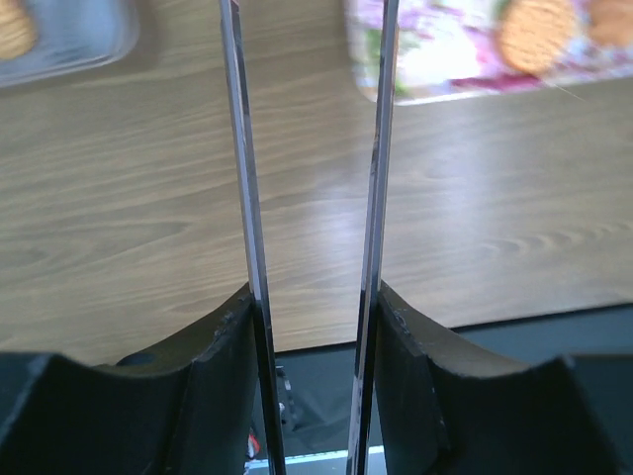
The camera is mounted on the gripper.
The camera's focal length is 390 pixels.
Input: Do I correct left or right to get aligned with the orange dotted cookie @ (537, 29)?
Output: right
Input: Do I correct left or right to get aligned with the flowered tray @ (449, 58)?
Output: right
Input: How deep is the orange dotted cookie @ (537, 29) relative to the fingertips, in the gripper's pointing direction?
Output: 18.0 cm
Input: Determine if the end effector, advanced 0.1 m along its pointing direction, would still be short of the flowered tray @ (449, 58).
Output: yes
